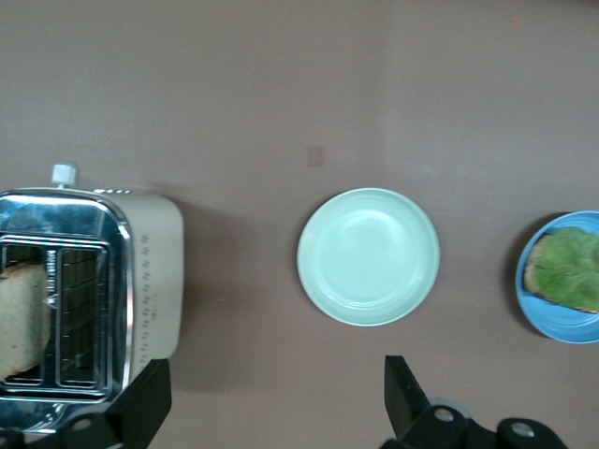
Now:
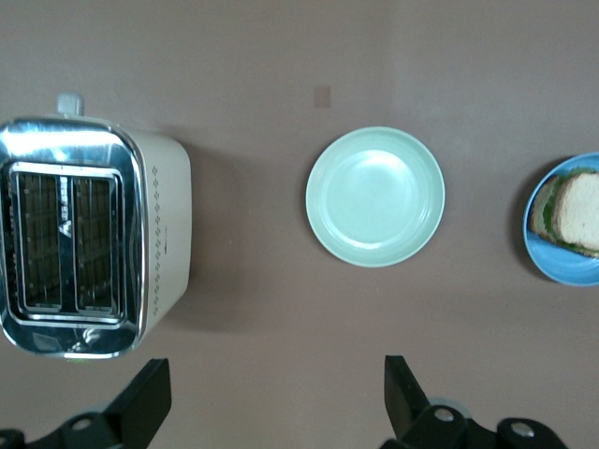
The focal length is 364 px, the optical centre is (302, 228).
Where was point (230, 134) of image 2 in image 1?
[224, 192]
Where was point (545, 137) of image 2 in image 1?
[535, 195]
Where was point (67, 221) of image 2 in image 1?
[53, 292]
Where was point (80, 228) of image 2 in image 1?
[67, 298]
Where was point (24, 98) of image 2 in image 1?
[21, 158]
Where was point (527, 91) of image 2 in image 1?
[515, 151]
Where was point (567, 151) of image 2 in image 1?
[558, 208]
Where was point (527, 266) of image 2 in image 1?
[522, 322]
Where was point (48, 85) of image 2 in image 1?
[45, 145]
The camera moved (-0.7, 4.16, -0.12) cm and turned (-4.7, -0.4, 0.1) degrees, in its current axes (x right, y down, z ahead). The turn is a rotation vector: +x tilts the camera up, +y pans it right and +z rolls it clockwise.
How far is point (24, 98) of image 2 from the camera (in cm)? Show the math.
Match in image 1: (21, 158)
Lens distortion: small
Corrected for the turn = (21, 158) rotated by (4.7, 0.4, -0.1) degrees = (20, 127)
Shift in y = 127 - 98 = 29 px
Pixels from centre = 127 - 228 = -101 px
Depth = (focal length · move down - pixels from centre · move ahead) / shift = (364 · 4.16 - (-101) · (-0.12)) / 29 = (1514.24 - 12.12) / 29 = 1502.12 / 29 = 51.8 cm
